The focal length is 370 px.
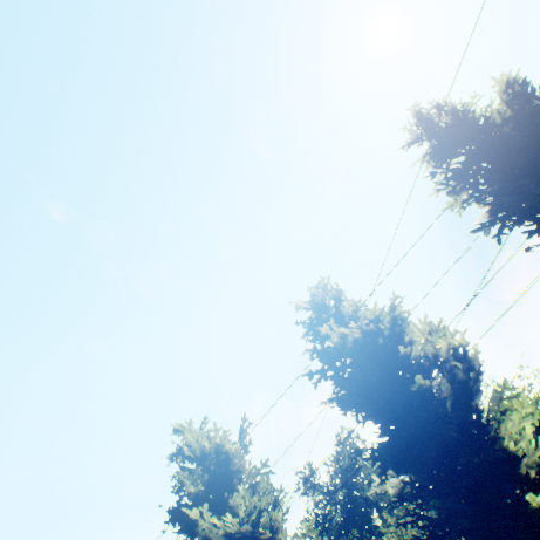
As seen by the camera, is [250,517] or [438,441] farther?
[250,517]

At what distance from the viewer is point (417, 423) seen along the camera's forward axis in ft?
21.9

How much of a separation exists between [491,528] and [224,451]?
19.5 ft

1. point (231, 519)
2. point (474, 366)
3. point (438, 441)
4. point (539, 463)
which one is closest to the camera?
point (539, 463)

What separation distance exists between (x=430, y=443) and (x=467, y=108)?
26.4ft

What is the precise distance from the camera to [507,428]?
6463 millimetres

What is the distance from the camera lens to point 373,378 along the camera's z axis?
294 inches

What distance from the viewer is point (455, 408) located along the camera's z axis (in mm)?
6818

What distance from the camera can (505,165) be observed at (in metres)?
8.05

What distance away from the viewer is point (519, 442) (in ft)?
20.9

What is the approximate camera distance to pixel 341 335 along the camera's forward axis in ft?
26.9

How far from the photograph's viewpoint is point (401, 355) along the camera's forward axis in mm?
7371

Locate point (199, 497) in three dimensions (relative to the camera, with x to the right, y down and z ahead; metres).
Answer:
(-1.81, 5.84, 9.61)

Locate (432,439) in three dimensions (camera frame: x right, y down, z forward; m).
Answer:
(2.86, 2.99, 6.63)

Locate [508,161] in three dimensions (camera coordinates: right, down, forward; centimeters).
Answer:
(511, -233, 808)

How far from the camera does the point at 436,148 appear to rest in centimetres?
954

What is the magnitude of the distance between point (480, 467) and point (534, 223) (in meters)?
5.01

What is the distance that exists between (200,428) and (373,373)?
599cm

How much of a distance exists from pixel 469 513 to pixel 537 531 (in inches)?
39.0

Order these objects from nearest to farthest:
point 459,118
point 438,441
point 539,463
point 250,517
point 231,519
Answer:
point 539,463, point 438,441, point 231,519, point 250,517, point 459,118

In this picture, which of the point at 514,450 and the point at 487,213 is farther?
the point at 487,213

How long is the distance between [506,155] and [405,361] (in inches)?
194
